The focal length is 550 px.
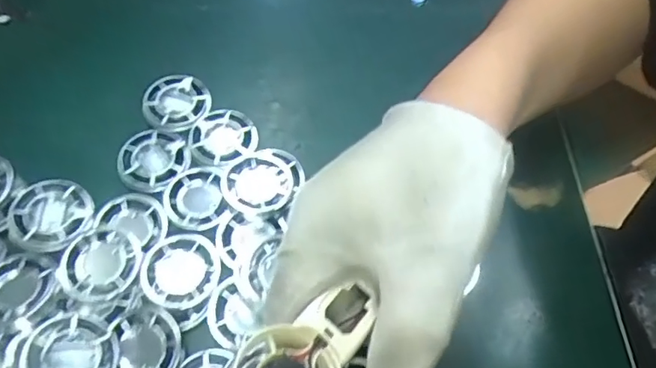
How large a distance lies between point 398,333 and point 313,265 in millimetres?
39

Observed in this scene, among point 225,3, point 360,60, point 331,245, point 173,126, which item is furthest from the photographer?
point 360,60

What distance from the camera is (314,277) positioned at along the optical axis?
201 mm

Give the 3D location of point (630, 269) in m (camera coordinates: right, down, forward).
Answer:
(0.191, 0.054, 0.344)

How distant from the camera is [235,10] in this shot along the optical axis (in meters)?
0.386

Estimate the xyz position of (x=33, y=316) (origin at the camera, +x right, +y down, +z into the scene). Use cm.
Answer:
(-13.8, 6.2, 25.6)

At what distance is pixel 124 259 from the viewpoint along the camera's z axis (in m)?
0.277

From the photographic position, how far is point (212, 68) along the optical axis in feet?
1.453

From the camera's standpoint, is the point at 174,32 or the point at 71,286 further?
the point at 174,32

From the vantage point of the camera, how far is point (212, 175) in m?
0.306

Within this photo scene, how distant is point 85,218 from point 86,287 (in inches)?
1.46

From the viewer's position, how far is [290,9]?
0.404 m

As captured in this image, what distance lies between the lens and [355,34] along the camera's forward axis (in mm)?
437

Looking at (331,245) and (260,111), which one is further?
(260,111)

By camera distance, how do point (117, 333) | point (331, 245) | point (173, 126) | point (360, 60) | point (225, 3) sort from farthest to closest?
point (360, 60)
point (225, 3)
point (173, 126)
point (117, 333)
point (331, 245)

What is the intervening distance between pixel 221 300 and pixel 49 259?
8.7 centimetres

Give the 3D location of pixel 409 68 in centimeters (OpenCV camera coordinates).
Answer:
(7.3, -10.4, 49.2)

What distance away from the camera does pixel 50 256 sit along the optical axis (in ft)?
0.885

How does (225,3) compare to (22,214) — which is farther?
(225,3)

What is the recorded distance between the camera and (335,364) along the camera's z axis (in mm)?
193

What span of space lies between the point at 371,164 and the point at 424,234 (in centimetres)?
3.6

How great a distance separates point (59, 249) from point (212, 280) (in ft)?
0.254
